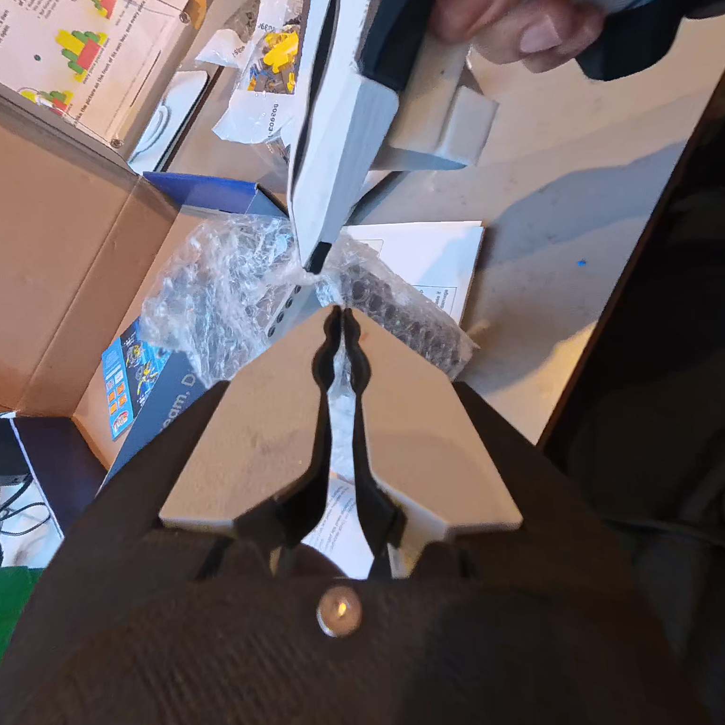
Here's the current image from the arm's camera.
what is distance of the grey table @ (543,207) to the camera
I need it in millimetres. Number only.
Answer: 243
I'd like to know which is nearer the camera: point (707,403) or the open cardboard box @ (14,236).
Answer: point (707,403)
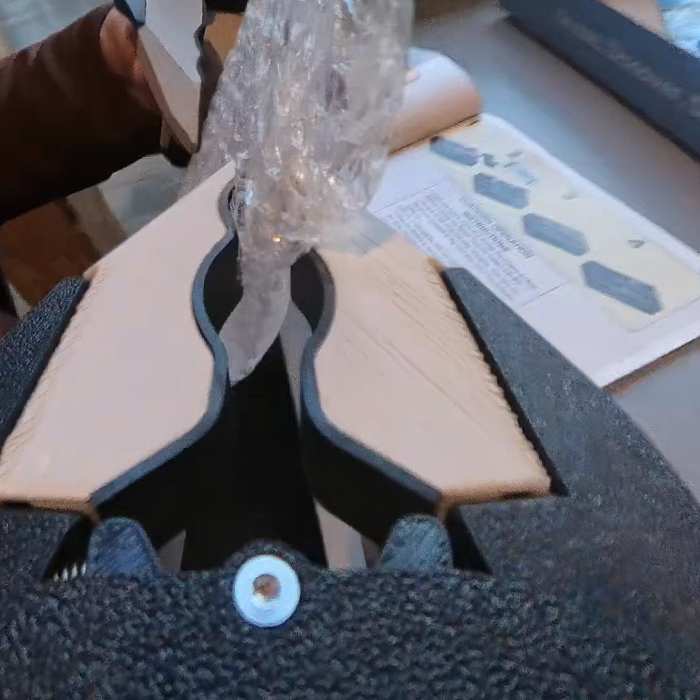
what is distance of point (290,341) to the camera
I need it in millimetres. Number only.
Answer: 309
I'd like to know which is nearer the camera: point (310,698) or point (388,320).
Answer: point (310,698)
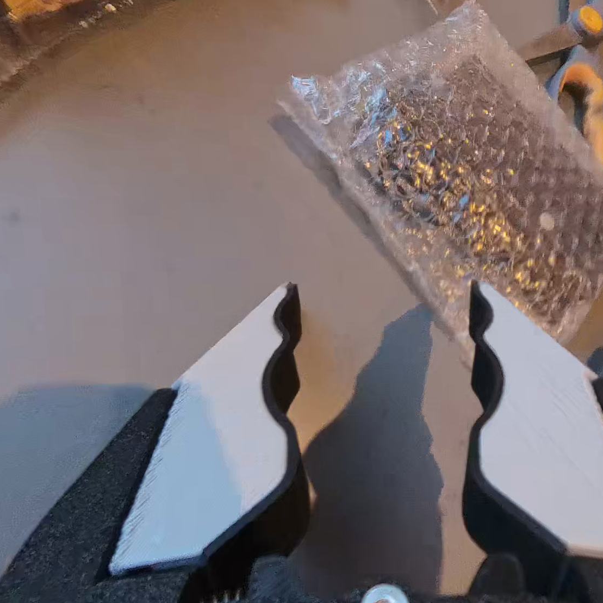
what is distance of point (272,380) to the camera
I need it in millimetres. Number only.
Answer: 97
I'd like to know which is nearer the camera: point (248,16) or the bubble-wrapped dark packet @ (460,169).
Answer: bubble-wrapped dark packet @ (460,169)
